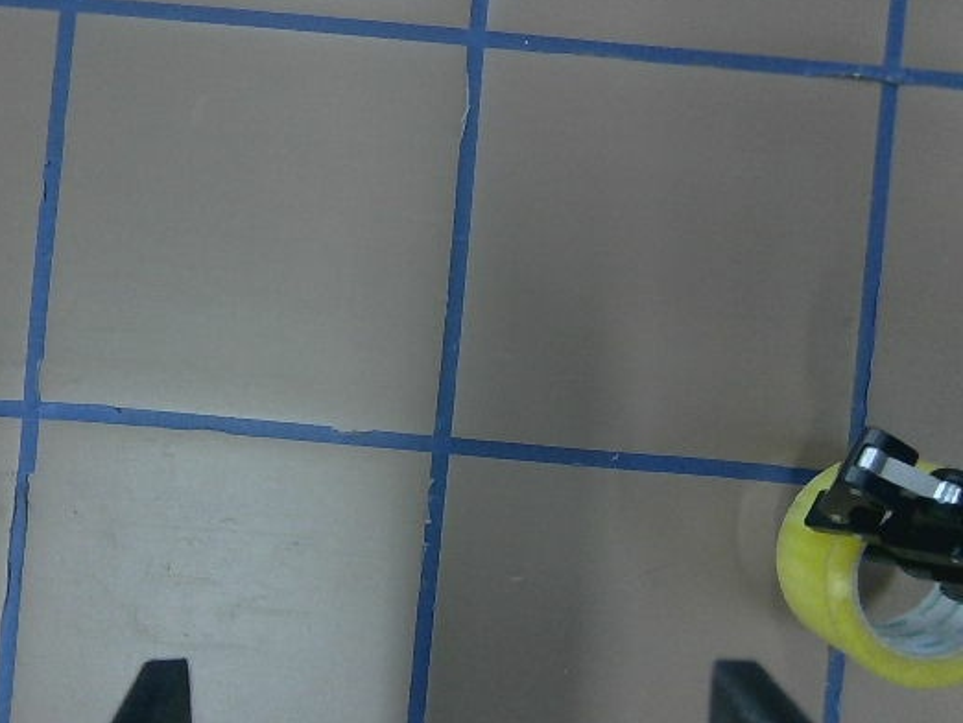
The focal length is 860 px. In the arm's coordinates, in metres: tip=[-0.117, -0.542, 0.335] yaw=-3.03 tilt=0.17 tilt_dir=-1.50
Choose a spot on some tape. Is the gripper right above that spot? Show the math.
Tape: pixel (912, 648)
Where the gripper would land: (400, 504)
Offset right in the picture ≈ 0.251 m
Offset up in the picture ≈ -0.069 m
Picture right, in the arm's axes = (cos(yaw), sin(yaw)) = (cos(-3.03), sin(-3.03)) = (-0.994, -0.111)
Picture up, in the arm's axes = (-sin(yaw), cos(yaw)) = (0.111, -0.994)
Move = offset right × picture right + offset up × picture up = 0.251 × (-0.994, -0.111) + (-0.069) × (0.111, -0.994) = (-0.257, 0.041) m
Target = tip + move = (-0.117, -0.542) + (-0.257, 0.041) = (-0.374, -0.501) m
Distance to move = √((-0.257)² + 0.041²) = 0.260 m
Lined up (within 0.02 m)? 0.260 ≥ 0.02, so no
